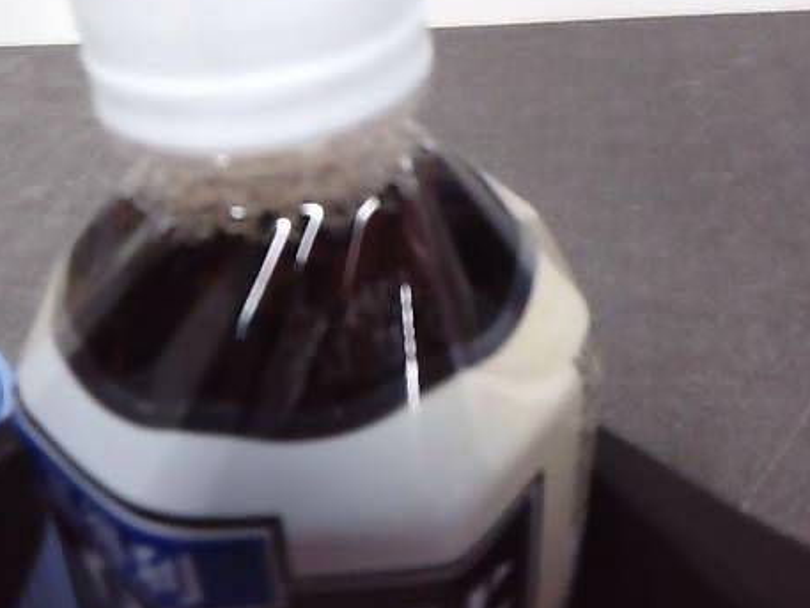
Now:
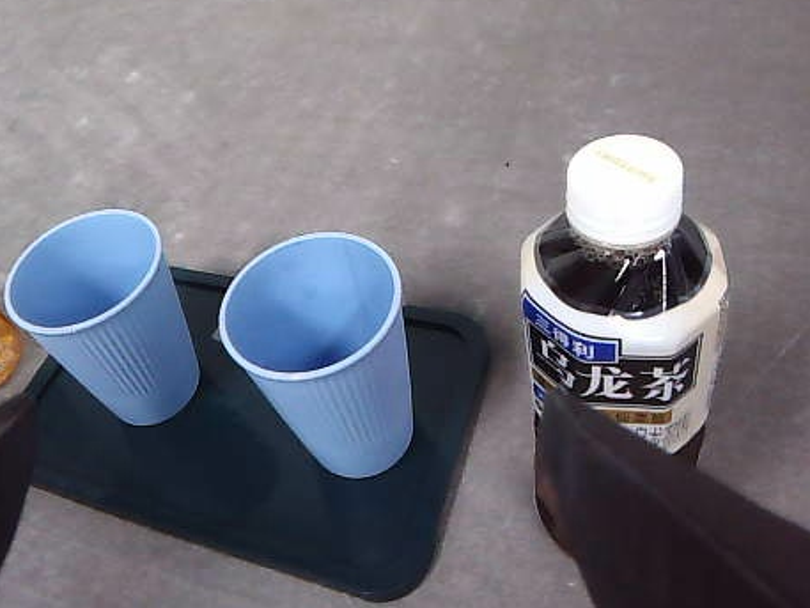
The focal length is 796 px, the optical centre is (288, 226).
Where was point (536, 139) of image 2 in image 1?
hidden
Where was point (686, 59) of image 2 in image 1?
[518, 137]
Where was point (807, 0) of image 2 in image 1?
[648, 77]
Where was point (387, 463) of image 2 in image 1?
out of view
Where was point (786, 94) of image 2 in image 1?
[645, 171]
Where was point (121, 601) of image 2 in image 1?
out of view
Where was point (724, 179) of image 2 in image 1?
[587, 272]
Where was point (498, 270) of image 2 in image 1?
hidden
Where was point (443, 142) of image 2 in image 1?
hidden
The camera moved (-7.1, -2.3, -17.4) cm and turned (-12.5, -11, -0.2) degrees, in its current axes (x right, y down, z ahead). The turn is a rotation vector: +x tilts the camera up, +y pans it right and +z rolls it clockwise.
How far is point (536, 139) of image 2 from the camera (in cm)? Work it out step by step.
Match in image 1: hidden, so can't triangulate
Depth by eye ≈ 54.5 cm
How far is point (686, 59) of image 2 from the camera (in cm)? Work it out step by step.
Match in image 1: (518, 137)
Lens distortion: small
Corrected for the turn = (518, 137) rotated by (12.5, 11, 0.2) degrees = (715, -61)
Parallax in y = -61 − 59 = -120 px
Pixels from centre = -61 − 226 = -287 px
Depth = (focal length × move down − pixels from centre × move ahead) ÷ parallax = (796 × (-2.3) − (-287) × (-17.4)) ÷ (-120) = (-1830.8 − 4993.8) ÷ (-120) = -6824.6 ÷ (-120) = 56.9 cm
